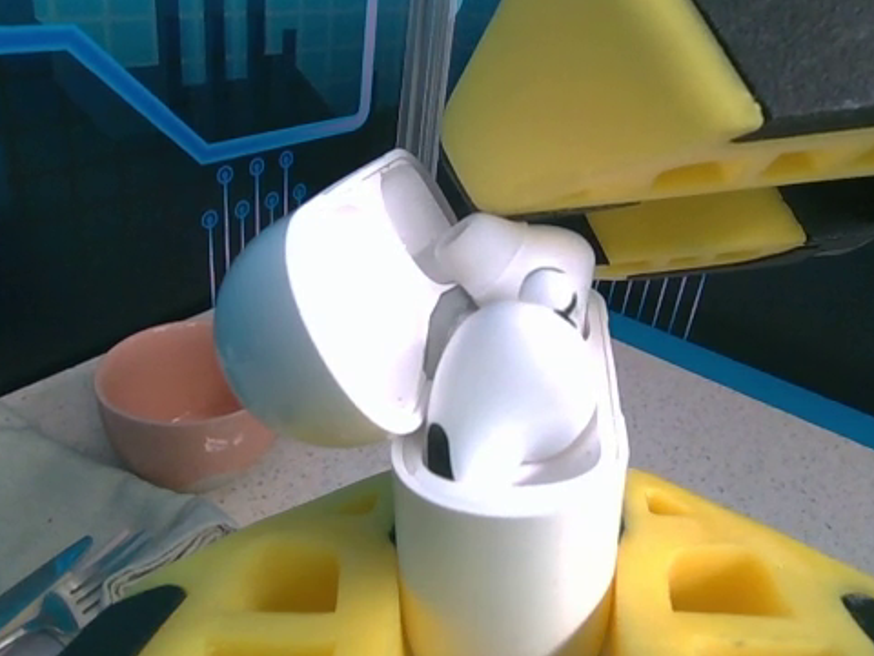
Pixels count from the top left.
<question>If the white earbud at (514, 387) stays put, does the pink bowl at (175, 390) need a nudge closer to the camera or farther from the camera to meet it?</question>
<answer>Closer</answer>
<question>For horizontal centring in the photo, must the cloth at (10, 496) travel left or right?</question>
<answer>Right</answer>
<question>In terms of the image's left and right, which way does the cloth at (10, 496) go to reach the pink bowl at (175, 390)?</question>
<answer>Right</answer>
<question>Is the white earbud too wide for the jaws at an opening of 1 inch?</question>
<answer>No</answer>
<question>Direction check: does moving the white earbud to the cloth at (10, 496) mean going left or right in the image?</question>
<answer>Left</answer>
